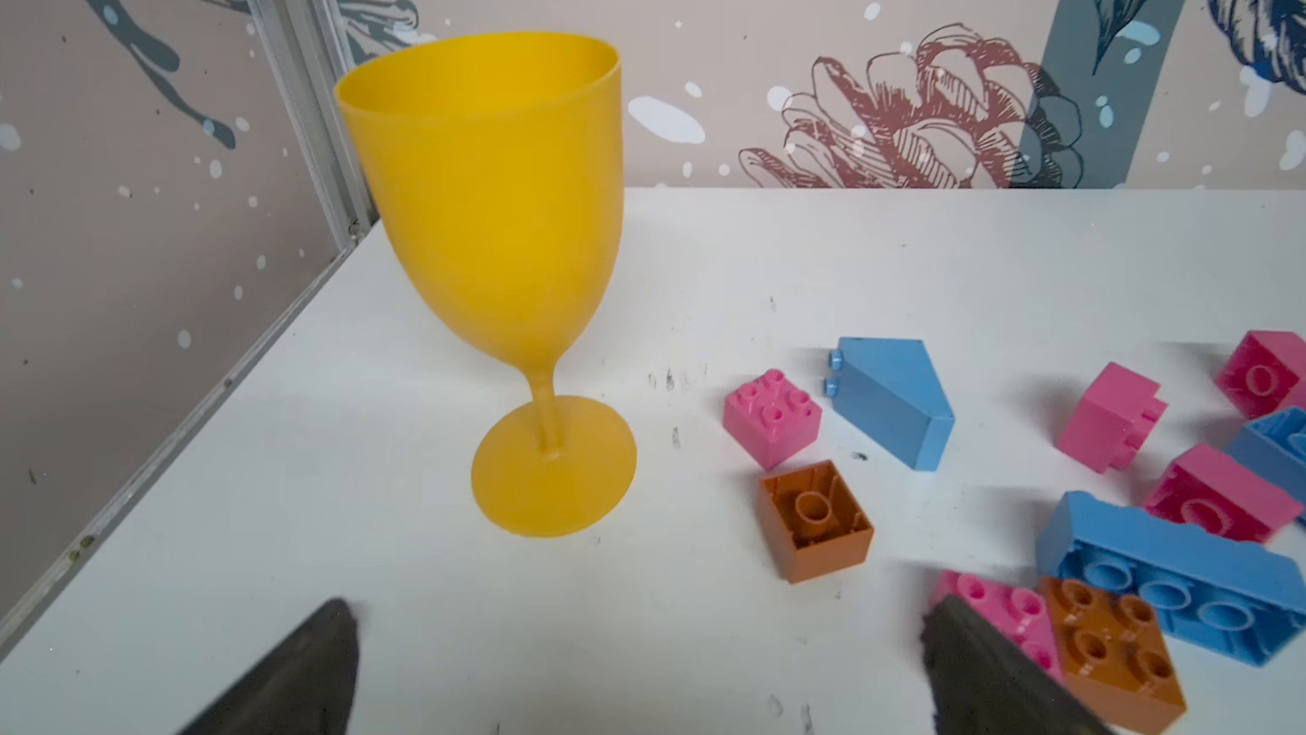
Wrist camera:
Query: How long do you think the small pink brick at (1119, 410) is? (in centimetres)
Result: 4.3 cm
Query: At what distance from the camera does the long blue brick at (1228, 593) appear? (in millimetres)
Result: 186 mm
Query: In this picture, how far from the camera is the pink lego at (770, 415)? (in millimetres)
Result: 257 mm
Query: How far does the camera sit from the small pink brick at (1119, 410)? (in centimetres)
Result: 23.8 cm
